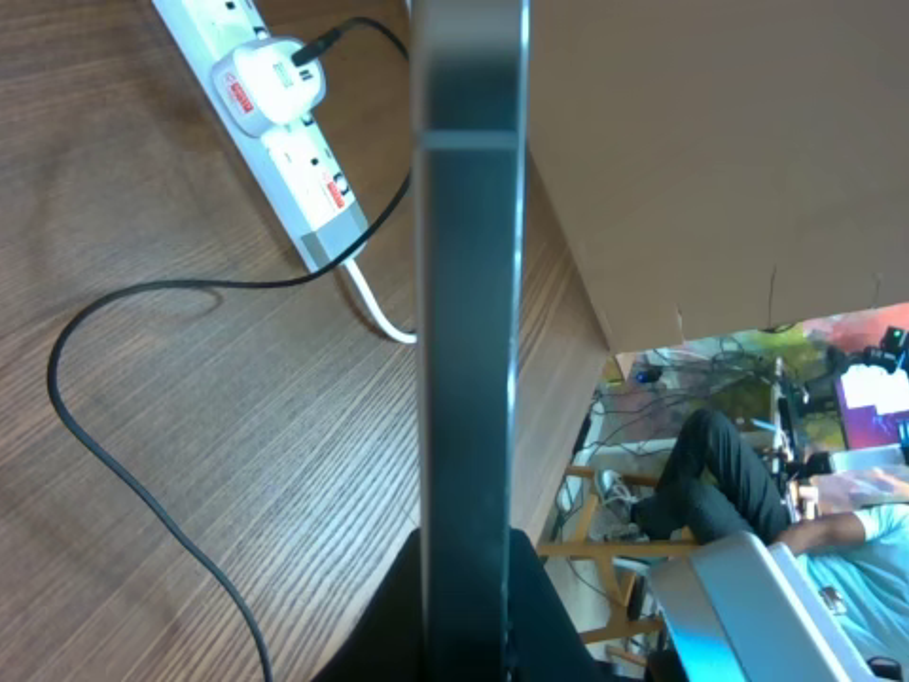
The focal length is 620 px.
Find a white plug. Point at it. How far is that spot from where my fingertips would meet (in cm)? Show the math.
Where the fingertips would meet: pixel (464, 560), depth ≈ 9.5 cm
White plug: pixel (269, 91), depth ≈ 37.0 cm
Forward = object depth − fingertip depth = 37.0 − 9.5 = 27.5 cm
Right of the fingertips ≈ -12.1 cm
Down from the fingertips ≈ -18.6 cm
Straight-line distance = √(forward² + right² + down²) = √(27.5² + (-12.1)² + (-18.6)²) = 35.3 cm
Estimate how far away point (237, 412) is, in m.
0.380
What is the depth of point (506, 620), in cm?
6.5
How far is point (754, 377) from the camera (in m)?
2.282
